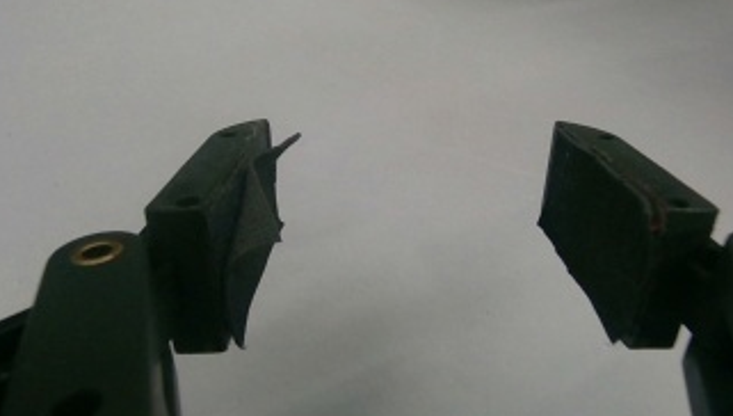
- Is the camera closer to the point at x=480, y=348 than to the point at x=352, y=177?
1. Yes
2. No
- 1
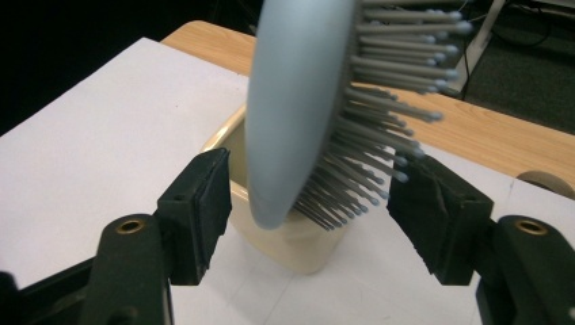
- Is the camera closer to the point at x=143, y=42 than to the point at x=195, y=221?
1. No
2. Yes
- 1
